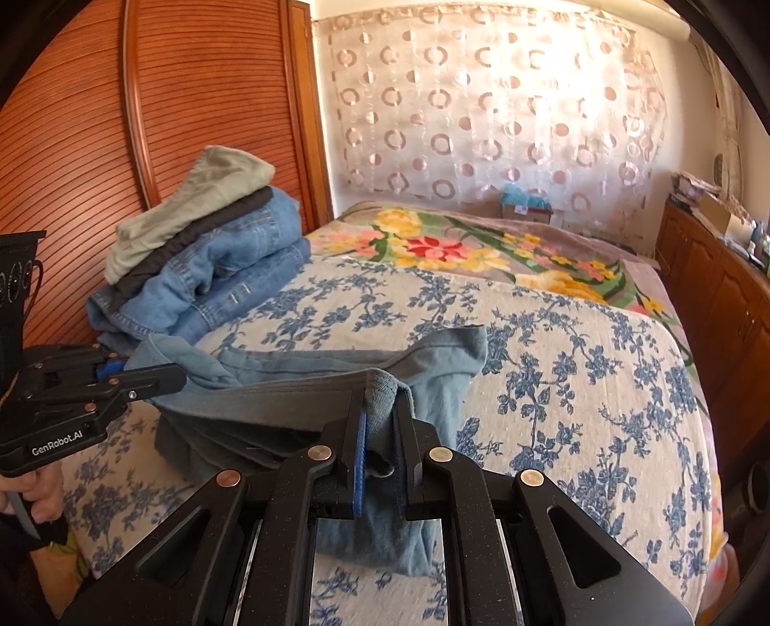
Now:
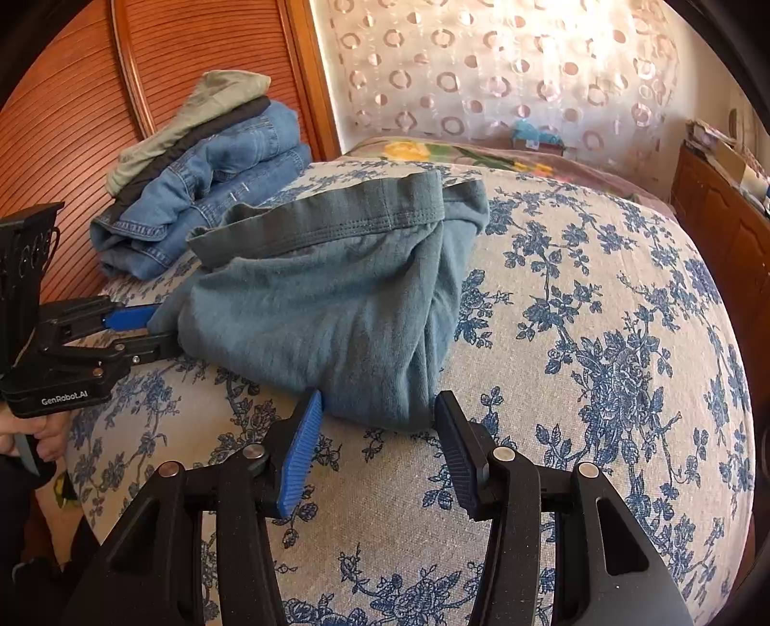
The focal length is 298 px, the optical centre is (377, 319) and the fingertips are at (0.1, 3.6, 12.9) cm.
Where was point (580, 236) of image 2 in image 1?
[569, 366]
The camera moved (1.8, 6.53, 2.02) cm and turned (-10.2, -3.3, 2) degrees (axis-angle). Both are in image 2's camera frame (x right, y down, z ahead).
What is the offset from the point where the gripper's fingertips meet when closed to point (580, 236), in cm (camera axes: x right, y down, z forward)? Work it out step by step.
In image 1: (569, 366)
Lens distortion: too large to triangulate
Depth ~ 19.5 cm
Right of the camera ~ 16.7 cm
Down from the camera ~ -6.8 cm
From the fingertips = (right, down, depth) - fingertips = (16.7, -6.8, 19.5) - (0.1, 3.6, 12.9) = (16.6, -10.4, 6.6) cm
Would closing now pinch that exact spot? no
